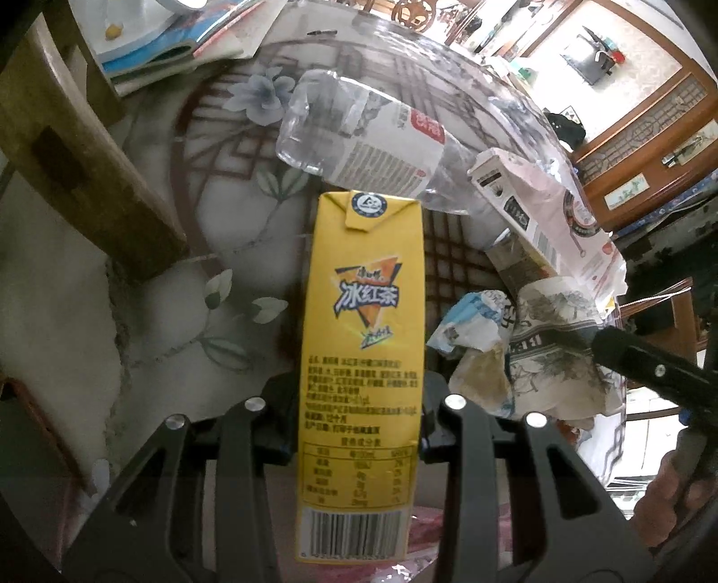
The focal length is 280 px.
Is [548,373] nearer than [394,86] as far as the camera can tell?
Yes

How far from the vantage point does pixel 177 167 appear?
0.445 feet

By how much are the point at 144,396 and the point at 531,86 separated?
3793mm

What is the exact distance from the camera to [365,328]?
0.08 meters

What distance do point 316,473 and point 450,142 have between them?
169 mm

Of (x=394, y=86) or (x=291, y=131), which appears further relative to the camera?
(x=394, y=86)

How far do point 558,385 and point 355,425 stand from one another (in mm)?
119

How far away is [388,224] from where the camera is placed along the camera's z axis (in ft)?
0.28

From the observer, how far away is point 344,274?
81 mm

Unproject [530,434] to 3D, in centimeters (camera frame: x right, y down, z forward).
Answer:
(5.1, 4.4, 6.0)

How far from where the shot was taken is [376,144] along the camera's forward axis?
4.92 inches

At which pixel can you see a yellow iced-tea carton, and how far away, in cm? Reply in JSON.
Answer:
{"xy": [364, 287], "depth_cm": 8.0}

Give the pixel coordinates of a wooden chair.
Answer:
[89, 157]

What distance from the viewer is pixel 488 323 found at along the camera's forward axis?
0.13 m

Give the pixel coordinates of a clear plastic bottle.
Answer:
(359, 139)

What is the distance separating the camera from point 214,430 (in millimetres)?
70

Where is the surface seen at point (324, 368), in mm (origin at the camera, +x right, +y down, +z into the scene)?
(-9, 24, 75)

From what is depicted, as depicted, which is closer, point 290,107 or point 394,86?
point 290,107

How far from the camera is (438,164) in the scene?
14.0 centimetres

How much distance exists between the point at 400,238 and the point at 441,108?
27.4 centimetres
